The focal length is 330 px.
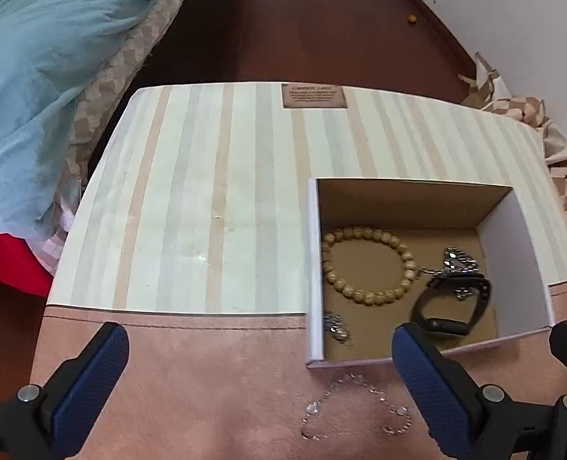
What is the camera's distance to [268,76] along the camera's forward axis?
1079 millimetres

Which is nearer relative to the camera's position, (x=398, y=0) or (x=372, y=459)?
(x=372, y=459)

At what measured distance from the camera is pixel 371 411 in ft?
0.688

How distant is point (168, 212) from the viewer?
0.944 ft

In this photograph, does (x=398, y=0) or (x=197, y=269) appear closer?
(x=197, y=269)

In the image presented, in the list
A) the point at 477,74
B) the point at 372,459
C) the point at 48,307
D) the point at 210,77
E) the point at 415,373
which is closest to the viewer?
the point at 415,373

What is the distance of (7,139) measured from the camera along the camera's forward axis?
0.765 feet

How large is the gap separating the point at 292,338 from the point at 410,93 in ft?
3.658

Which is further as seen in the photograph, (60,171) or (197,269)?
(60,171)

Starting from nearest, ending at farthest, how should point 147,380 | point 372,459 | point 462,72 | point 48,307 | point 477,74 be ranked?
point 372,459
point 147,380
point 48,307
point 477,74
point 462,72

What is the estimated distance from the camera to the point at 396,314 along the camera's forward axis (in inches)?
9.59

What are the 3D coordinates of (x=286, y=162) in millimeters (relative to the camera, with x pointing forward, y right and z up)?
(316, 3, 67)

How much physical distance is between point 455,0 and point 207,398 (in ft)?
5.603

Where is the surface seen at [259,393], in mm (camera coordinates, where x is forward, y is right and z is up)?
(217, -16, -120)

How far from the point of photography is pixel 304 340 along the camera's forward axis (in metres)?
0.236

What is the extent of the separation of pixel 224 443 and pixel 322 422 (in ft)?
0.241

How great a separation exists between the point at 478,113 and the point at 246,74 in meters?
0.920

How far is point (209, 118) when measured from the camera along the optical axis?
1.134 ft

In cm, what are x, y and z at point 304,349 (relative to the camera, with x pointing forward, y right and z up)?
(23.3, 1.7, -9.0)

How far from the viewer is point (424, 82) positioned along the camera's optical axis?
110.1cm

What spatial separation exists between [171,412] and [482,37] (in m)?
1.506

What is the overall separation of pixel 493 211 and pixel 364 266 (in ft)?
0.433

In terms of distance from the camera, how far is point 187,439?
0.197 m
